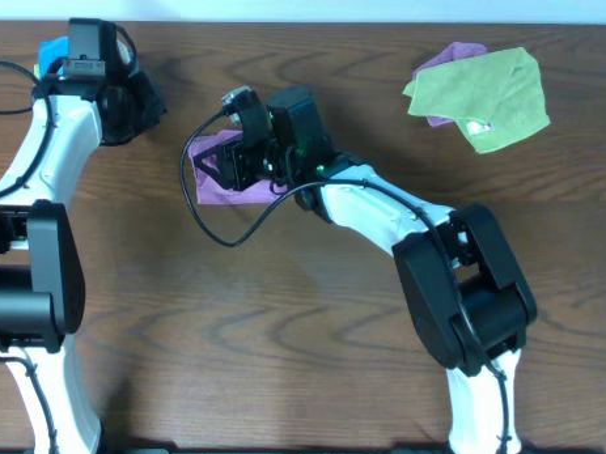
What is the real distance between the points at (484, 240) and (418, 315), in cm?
9.1
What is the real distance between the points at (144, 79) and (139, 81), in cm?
0.9
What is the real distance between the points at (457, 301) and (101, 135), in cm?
41.8
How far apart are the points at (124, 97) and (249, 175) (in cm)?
19.4
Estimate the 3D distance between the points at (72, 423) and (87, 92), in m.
0.354
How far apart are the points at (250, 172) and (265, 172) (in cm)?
2.5
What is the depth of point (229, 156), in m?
0.795
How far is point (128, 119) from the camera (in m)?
0.797
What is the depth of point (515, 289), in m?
0.531
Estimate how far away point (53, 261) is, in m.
0.503
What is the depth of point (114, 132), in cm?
84.5
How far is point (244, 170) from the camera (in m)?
0.815
